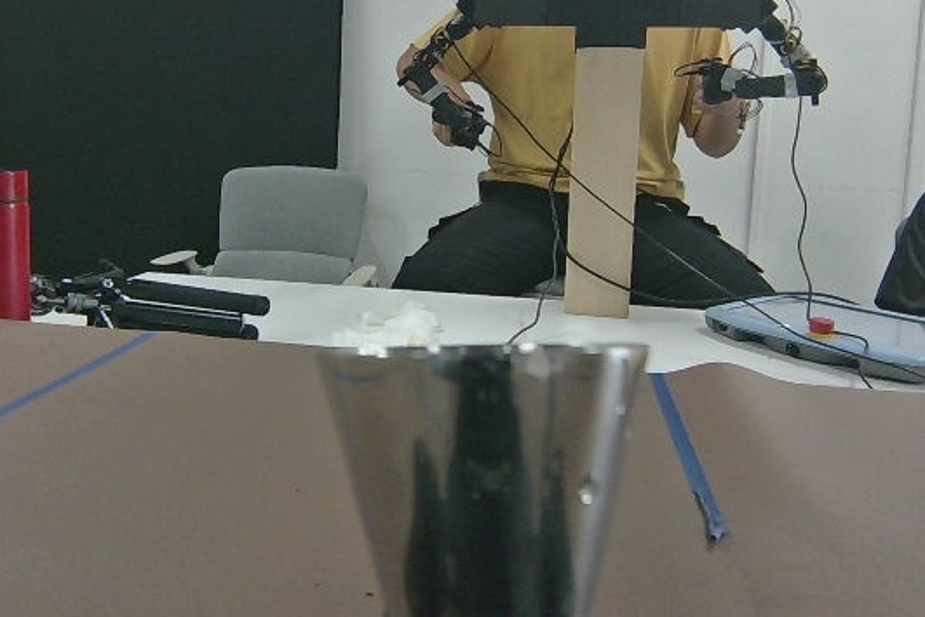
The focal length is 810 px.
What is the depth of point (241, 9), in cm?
244.1
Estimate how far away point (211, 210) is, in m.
2.491
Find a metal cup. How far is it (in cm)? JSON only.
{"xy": [485, 450], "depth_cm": 19.3}
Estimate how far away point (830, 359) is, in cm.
97.9
